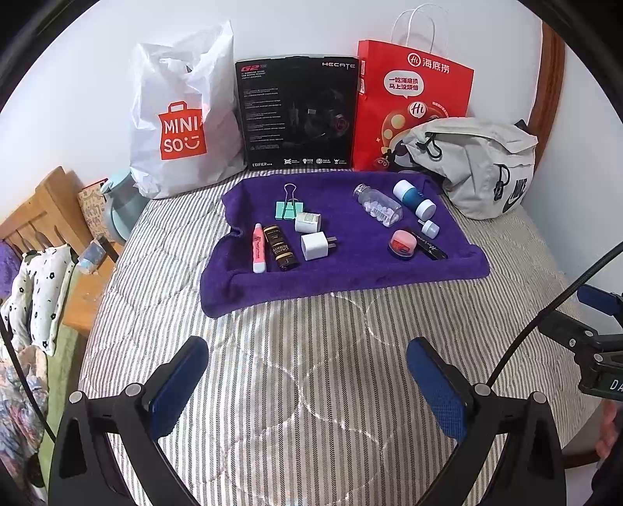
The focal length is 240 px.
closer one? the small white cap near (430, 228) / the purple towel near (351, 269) The purple towel.
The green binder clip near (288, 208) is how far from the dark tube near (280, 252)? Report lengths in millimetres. Approx. 83 millimetres.
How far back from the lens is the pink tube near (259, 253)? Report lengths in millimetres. Approx. 306 millimetres.
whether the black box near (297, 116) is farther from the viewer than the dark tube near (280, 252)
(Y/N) Y.
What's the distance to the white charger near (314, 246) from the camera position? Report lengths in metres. Approx. 0.294 metres.
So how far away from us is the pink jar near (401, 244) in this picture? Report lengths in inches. Approx. 11.5 inches.
